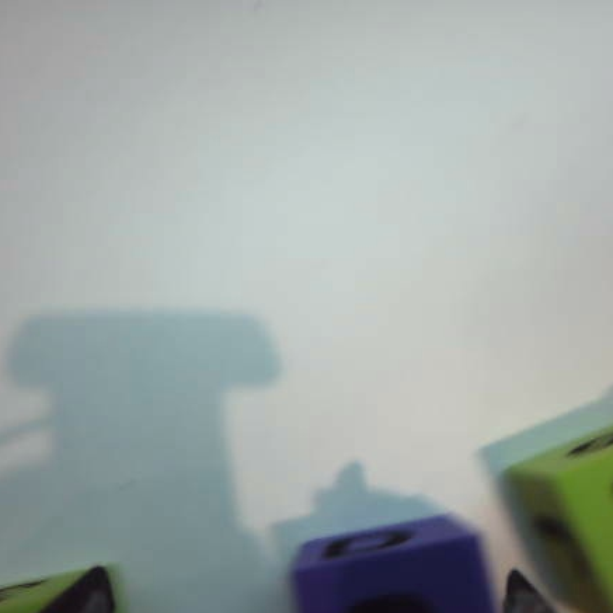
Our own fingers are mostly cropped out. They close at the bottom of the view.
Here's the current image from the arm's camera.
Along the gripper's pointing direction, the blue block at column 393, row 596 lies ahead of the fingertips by four centimetres.
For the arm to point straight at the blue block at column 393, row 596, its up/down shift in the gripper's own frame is five centimetres down.
